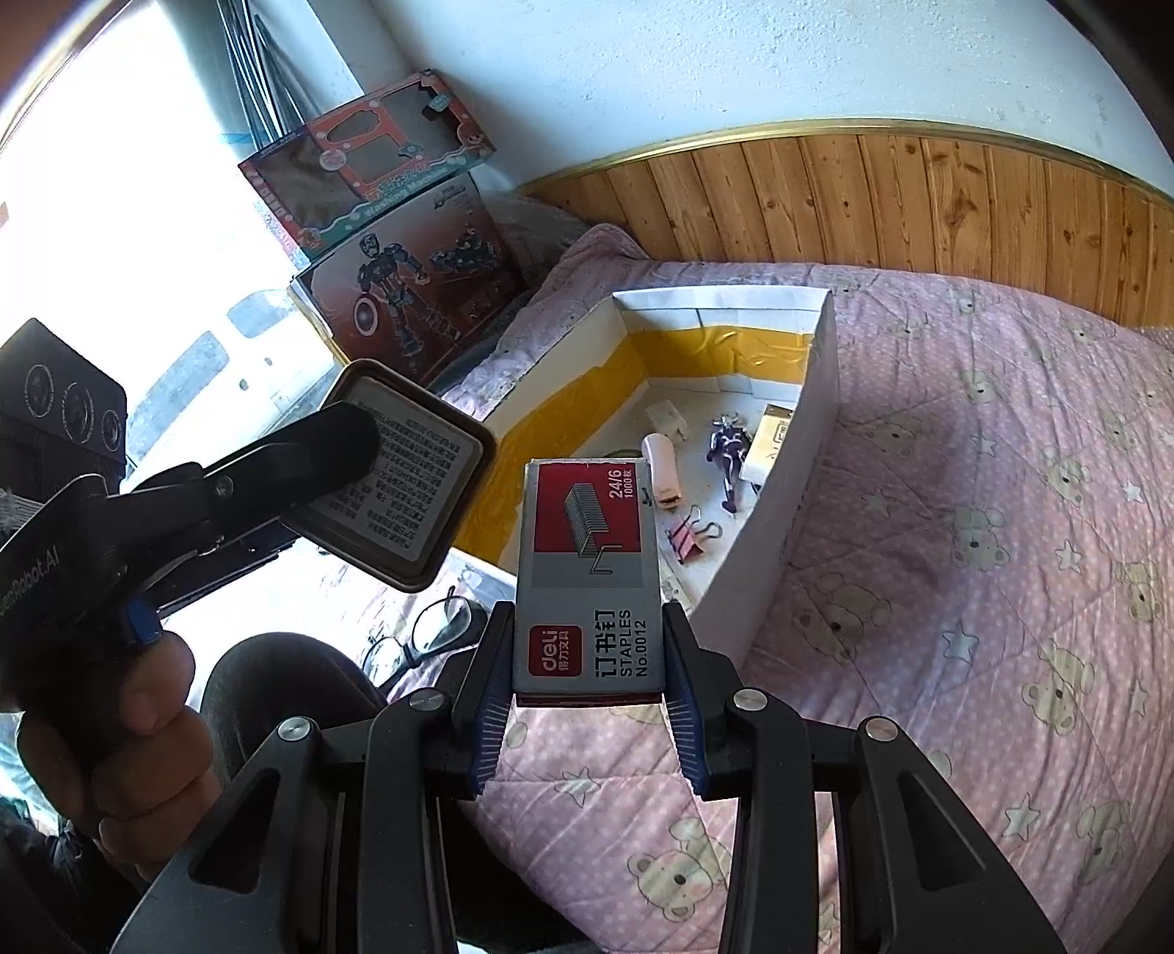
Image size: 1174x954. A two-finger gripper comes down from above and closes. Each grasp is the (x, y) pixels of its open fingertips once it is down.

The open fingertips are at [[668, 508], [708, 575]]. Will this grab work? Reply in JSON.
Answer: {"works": false, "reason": "blocked"}

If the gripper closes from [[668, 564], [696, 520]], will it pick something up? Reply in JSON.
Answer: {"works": false, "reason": "slips"}

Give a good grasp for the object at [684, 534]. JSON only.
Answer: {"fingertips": [[656, 553], [709, 530]]}

